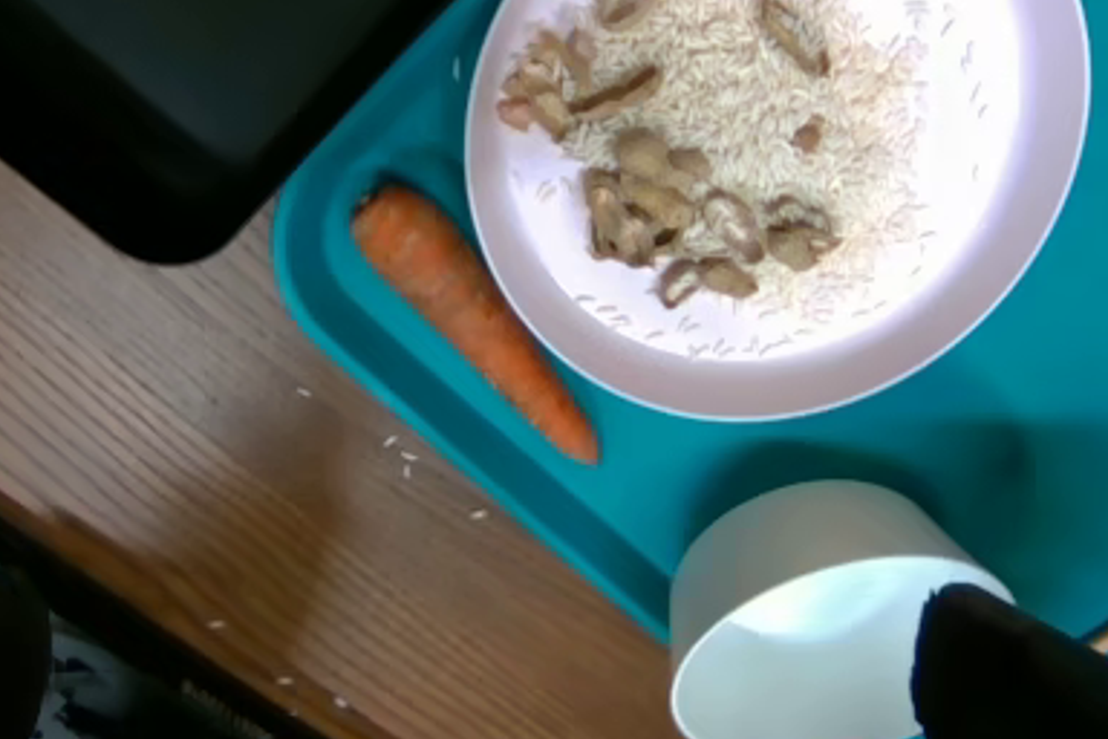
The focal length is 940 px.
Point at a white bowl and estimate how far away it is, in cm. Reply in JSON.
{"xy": [702, 362], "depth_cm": 32.3}
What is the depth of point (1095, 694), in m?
0.070
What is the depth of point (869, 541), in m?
0.304
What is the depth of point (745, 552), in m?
0.317
